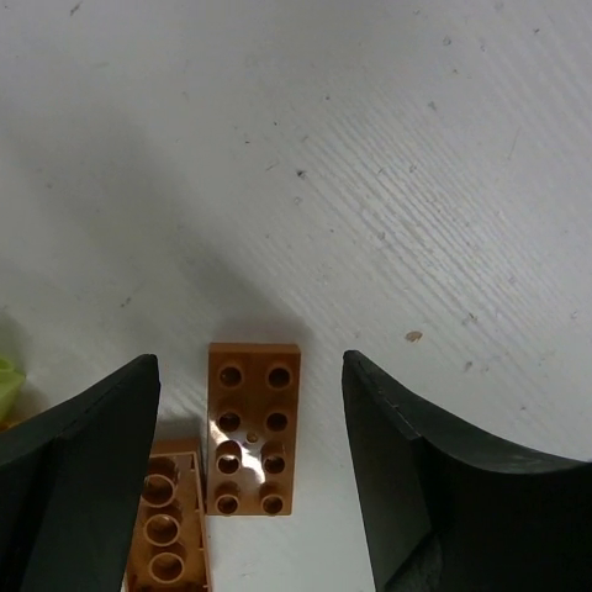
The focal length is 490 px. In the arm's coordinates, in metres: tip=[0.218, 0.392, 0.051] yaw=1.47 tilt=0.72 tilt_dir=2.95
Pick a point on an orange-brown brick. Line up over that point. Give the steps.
Orange-brown brick: pixel (253, 376)
Going straight down, the gripper lands at: (248, 349)
Error right in the picture: about 0.001 m
Error up in the picture: about -0.010 m
Picture right, in the arm's axes = (cos(yaw), sin(yaw)) = (cos(1.47), sin(1.47)) = (0.101, 0.995)
Picture up, in the arm's axes = (-sin(yaw), cos(yaw)) = (-0.995, 0.101)
Move = error right * picture right + error up * picture up = 0.001 * (0.101, 0.995) + (-0.010) * (-0.995, 0.101) = (0.010, 0.000) m
New position = tip + move = (0.218, 0.392) + (0.010, 0.000) = (0.228, 0.392) m
Length of the move = sqrt(0.010^2 + 0.000^2) = 0.010 m
Lined up before the move (within 0.02 m)? 0.010 < 0.02, so yes
